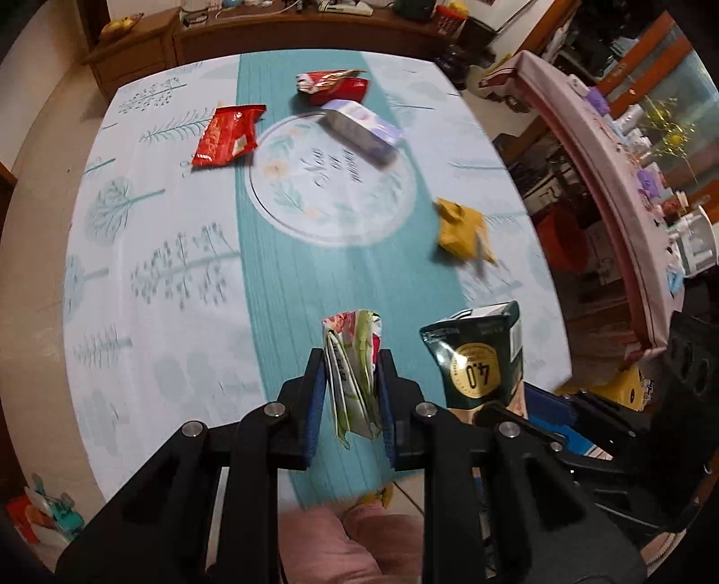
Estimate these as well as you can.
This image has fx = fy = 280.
Relative to the camera, is the folded flowery wrapper farther off than the spot at x=475, y=245? Return a boolean. -> false
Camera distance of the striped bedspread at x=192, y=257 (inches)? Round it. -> no striped bedspread in view
Which has the larger distance to the camera, the spot at x=550, y=218 or the spot at x=330, y=240? -> the spot at x=550, y=218
Looking at this photo, what's the depth of the spot at x=287, y=132 (inches)? Round it. -> 13 in
Where in the image can you see a torn red packet? -> x=330, y=82
In terms of depth, which comes first from the camera: the table at x=135, y=252 or the spot at x=430, y=434? -> the spot at x=430, y=434
Find a white box and give the pixel. -> x=362, y=130
